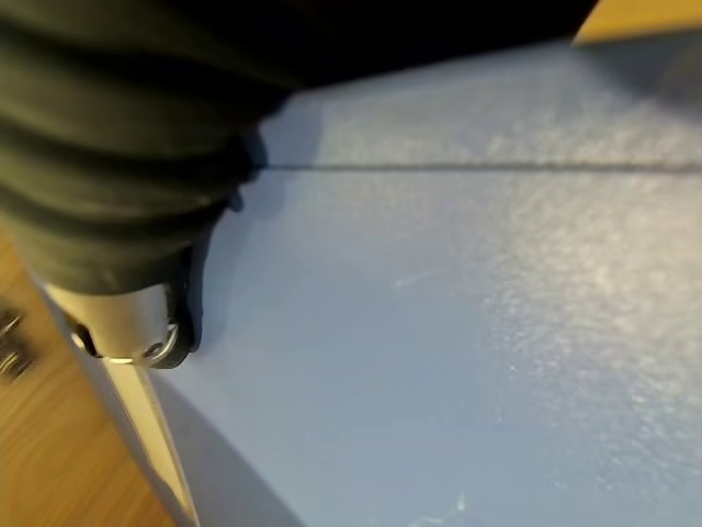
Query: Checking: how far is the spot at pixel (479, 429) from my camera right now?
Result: 2.8 in, roughly.
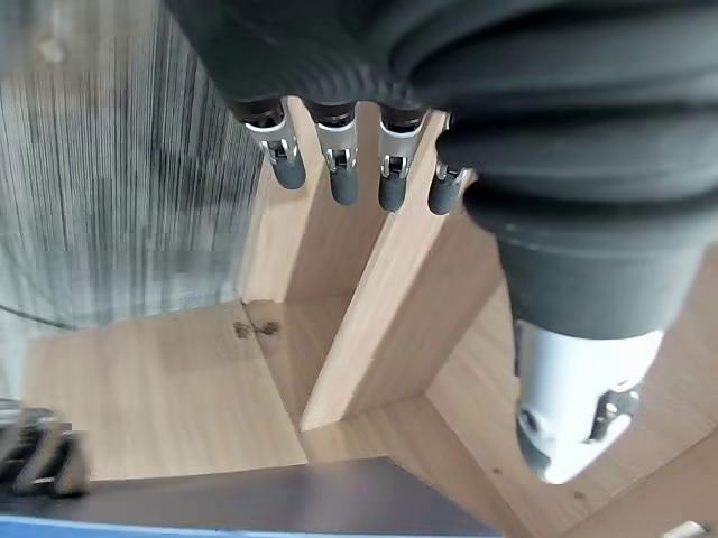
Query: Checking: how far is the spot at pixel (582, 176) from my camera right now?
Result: 1.8 in, roughly.
